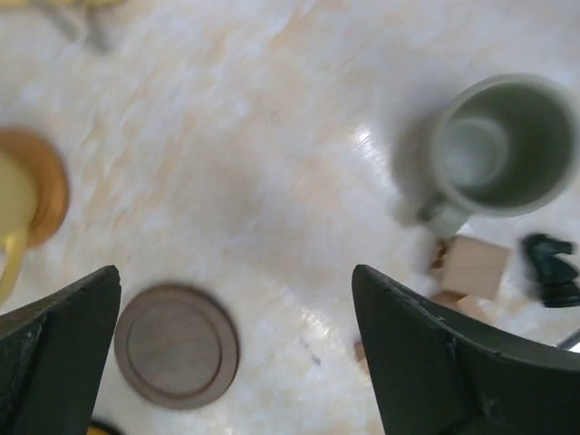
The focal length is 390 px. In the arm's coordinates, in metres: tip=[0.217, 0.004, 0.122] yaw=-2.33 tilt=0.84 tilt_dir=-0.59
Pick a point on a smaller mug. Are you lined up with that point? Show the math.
Smaller mug: pixel (504, 154)
Spot straight below the gripper: (271, 244)
Gap right in the image ≈ 0.134 m
Gap up in the image ≈ 0.056 m
Image right, in the arm's axes = (cos(yaw), sin(yaw)) = (cos(-2.33), sin(-2.33)) = (-0.688, -0.725)
Image up, in the arm's axes = (-sin(yaw), cos(yaw)) = (0.725, -0.688)
Move = gap right × image right + gap up × image up = 0.134 × (-0.688, -0.725) + 0.056 × (0.725, -0.688) = (-0.052, -0.136) m
New position = tip + move = (0.217, 0.004) + (-0.052, -0.136) = (0.165, -0.132) m
Length of the move = √((-0.052)² + (-0.136)²) = 0.146 m
Lined up (within 0.02 m)? 0.146 ≥ 0.02, so no
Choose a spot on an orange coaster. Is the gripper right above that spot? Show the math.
Orange coaster: pixel (18, 140)
Spot straight below the gripper: (271, 244)
Gap right in the image ≈ -0.176 m
Gap up in the image ≈ 0.070 m
Image right, in the arm's axes = (cos(yaw), sin(yaw)) = (cos(-2.33), sin(-2.33)) = (-0.688, -0.725)
Image up, in the arm's axes = (-sin(yaw), cos(yaw)) = (0.725, -0.688)
Move = gap right × image right + gap up × image up = -0.176 × (-0.688, -0.725) + 0.070 × (0.725, -0.688) = (0.172, 0.079) m
New position = tip + move = (0.217, 0.004) + (0.172, 0.079) = (0.389, 0.083) m
Length of the move = √(0.172² + 0.079²) = 0.189 m
Lined up (within 0.02 m)? 0.189 ≥ 0.02, so no
